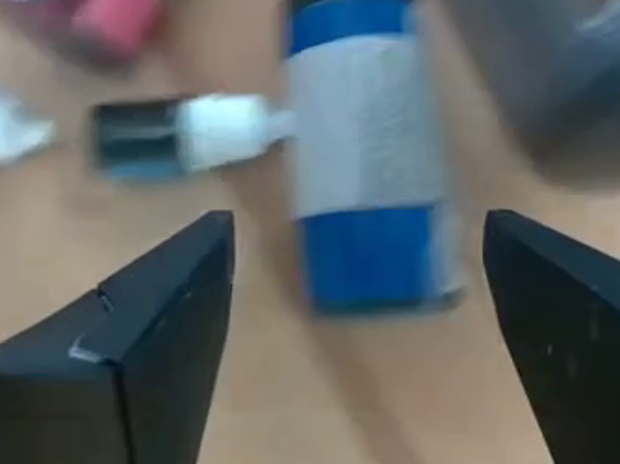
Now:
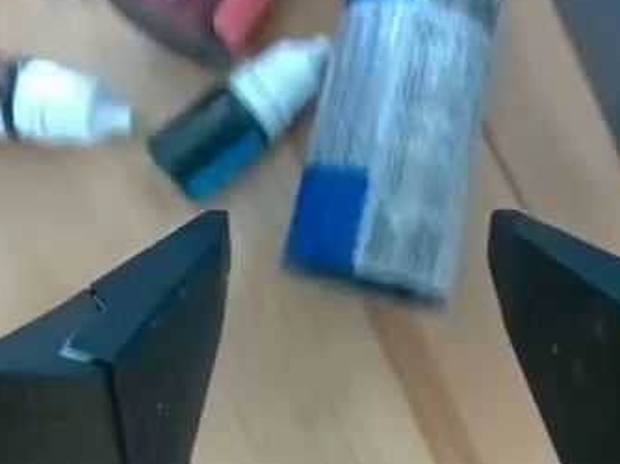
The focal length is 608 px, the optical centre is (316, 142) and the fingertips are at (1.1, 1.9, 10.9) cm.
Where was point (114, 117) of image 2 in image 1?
[30, 134]
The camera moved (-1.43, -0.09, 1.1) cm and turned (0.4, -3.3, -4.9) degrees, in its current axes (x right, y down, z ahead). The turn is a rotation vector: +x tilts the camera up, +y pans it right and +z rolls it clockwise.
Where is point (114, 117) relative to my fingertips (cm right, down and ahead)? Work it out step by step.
In image 1: (30, 134)
Lens distortion: small
Without the rotation = (30, 134) rotated by (-0.4, 3.3, 4.9) degrees = (73, 116)
Shift in x = 73 − 114 = -41 px
Pixels from centre = 73 − 316 = -243 px
Depth = (focal length × move right − pixels from centre × move ahead) / shift = (608 × (-1.43) − (-243) × 1.1) / (-41) = (-869.44 − (-267.3)) / (-41) = -602.14 / (-41) = 14.7 cm
Right of the camera = (x − centre x) × depth / focal length = (114 − 316) × 14.7 / 608 = -4.9 cm
Down from the camera = (y − centre y) × depth / focal length = (117 − 142) × 14.7 / 608 = -0.6 cm
Offset = (right, down, depth) − fingertips = (-4.9, -0.6, 14.7) − (1.1, 1.9, 10.9) = (-6.0, -2.5, 3.8) cm
Would closing now pinch that exact spot? no
